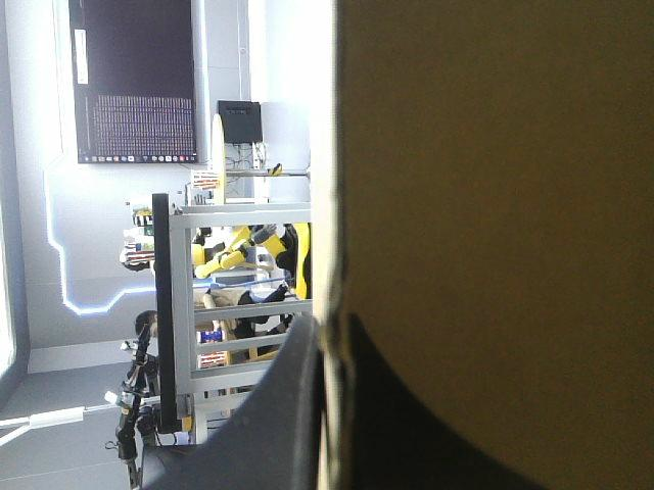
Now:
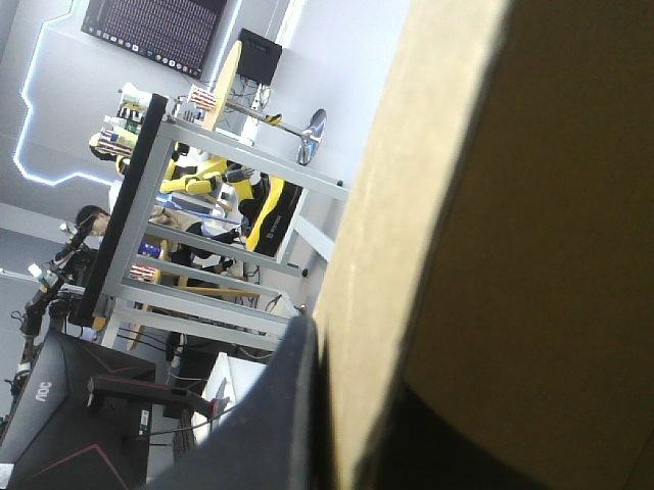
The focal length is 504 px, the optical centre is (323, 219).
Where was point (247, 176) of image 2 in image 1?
[272, 231]
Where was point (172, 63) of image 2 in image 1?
[168, 159]
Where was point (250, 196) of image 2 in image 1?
[283, 249]
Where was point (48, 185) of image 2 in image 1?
[102, 312]
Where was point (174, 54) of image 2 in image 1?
[167, 149]
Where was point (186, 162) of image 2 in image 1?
[213, 242]
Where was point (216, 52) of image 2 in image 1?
[203, 132]
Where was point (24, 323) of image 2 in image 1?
[119, 450]
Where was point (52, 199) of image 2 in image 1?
[111, 323]
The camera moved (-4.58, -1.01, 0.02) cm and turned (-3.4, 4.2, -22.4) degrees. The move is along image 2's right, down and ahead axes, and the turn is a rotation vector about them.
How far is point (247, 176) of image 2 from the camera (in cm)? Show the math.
Same point in image 1: (272, 231)
Lens distortion: small
With the camera's turn undone = (272, 231) rotated by (3.4, -4.2, 22.4) degrees = (240, 174)
Parallax in x = 240 - 247 = -7 px, too small to triangulate
Estimated depth: about 351.2 cm
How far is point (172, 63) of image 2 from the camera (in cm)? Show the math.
Same point in image 1: (168, 159)
Lens distortion: small
With the camera's turn undone = (168, 159) rotated by (3.4, -4.2, 22.4) degrees = (167, 63)
Parallax in x = 167 - 172 = -5 px, too small to triangulate
Estimated depth: about 576.8 cm
